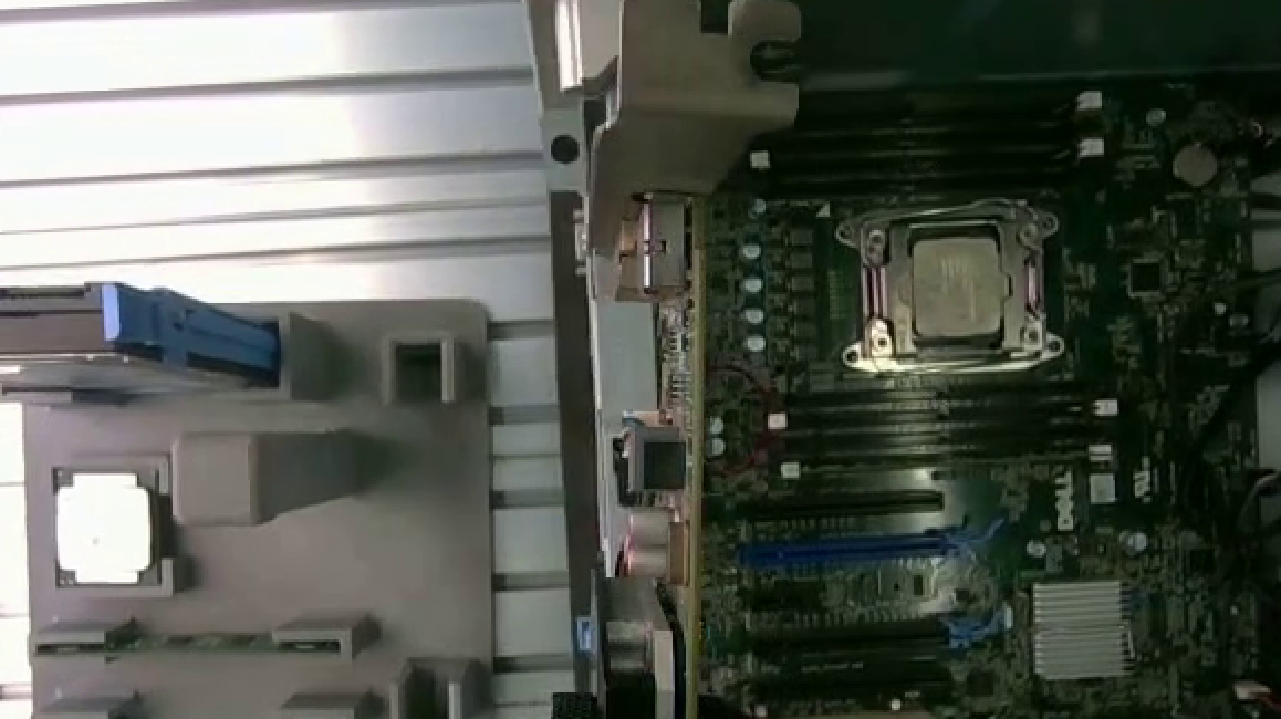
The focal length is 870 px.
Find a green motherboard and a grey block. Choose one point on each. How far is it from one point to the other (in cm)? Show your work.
Green motherboard: at (974, 332), depth ~ 39.1 cm
Grey block: at (375, 571), depth ~ 41.5 cm
Difference in the image plane ~ 29.8 cm
Depth difference = 41.5 - 39.1 = 2.4 cm
Straight-line distance = sqrt(difference in the image plane**2 + depth difference**2) = sqrt(29.8**2 + 2.4**2) = 29.9 cm
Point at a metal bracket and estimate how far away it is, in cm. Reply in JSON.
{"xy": [689, 96], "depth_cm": 11.2}
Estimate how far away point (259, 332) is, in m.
0.356
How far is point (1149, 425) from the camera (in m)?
0.399
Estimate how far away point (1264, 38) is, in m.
0.360
